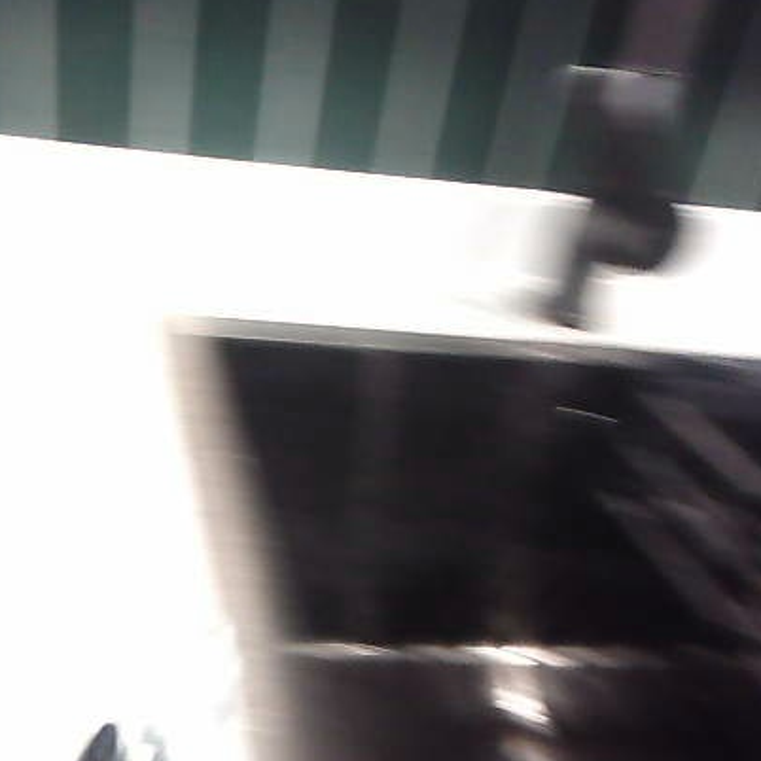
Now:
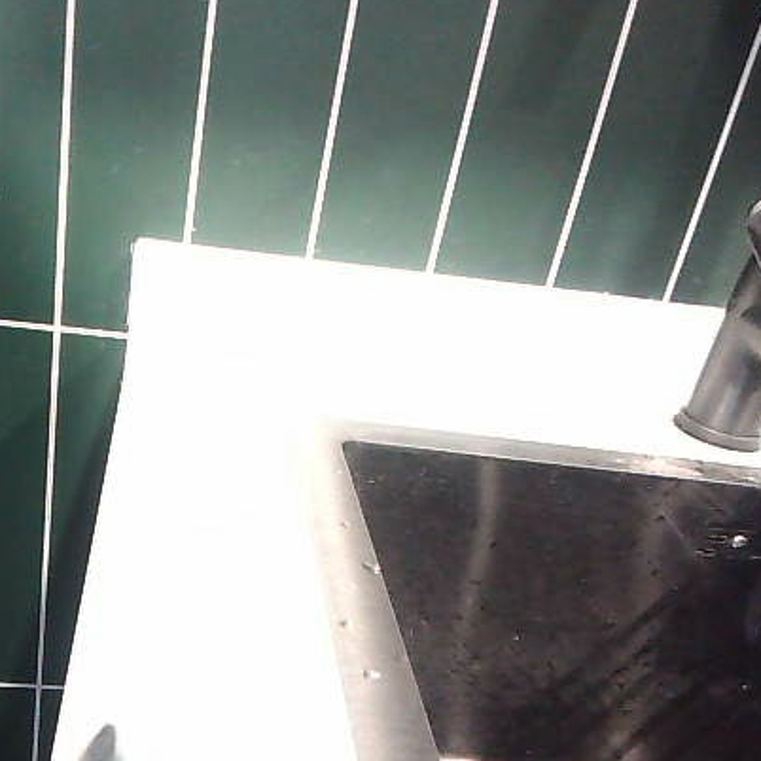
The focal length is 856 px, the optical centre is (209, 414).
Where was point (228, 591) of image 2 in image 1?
[59, 491]
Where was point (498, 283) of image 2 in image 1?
[347, 172]
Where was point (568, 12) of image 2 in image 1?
out of view
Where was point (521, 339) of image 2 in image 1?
[371, 230]
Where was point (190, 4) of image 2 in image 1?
out of view
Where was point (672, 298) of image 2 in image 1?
[515, 183]
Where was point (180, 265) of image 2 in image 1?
[15, 160]
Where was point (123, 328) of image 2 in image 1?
out of view
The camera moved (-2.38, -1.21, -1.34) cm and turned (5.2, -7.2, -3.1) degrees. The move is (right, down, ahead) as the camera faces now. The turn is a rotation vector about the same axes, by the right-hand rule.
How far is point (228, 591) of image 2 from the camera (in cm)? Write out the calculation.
Match in image 1: (59, 491)
Lens distortion: small
Without the rotation = (59, 491) rotated by (-5.2, 7.2, 3.1) degrees = (161, 563)
Parallax in x = 161 − 228 = -67 px
Pixels from centre = 161 − 209 = -48 px
Depth = (focal length × move right − pixels from centre × move ahead) ÷ parallax = (856 × (-2.38) − (-48) × (-1.34)) ÷ (-67) = (-2037.28 − 64.32) ÷ (-67) = -2101.6 ÷ (-67) = 31.4 cm
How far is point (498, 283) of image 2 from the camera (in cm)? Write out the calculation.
Match in image 1: (347, 172)
Lens distortion: small
Without the rotation = (347, 172) rotated by (-5.2, 7.2, 3.1) degrees = (467, 259)
Parallax in x = 467 − 498 = -31 px
Pixels from centre = 467 − 209 = 258 px
Depth = (focal length × move right − pixels from centre × move ahead) ÷ parallax = (856 × (-2.38) − 258 × (-1.34)) ÷ (-31) = (-2037.28 − (-345.72)) ÷ (-31) = -1691.56 ÷ (-31) = 54.6 cm
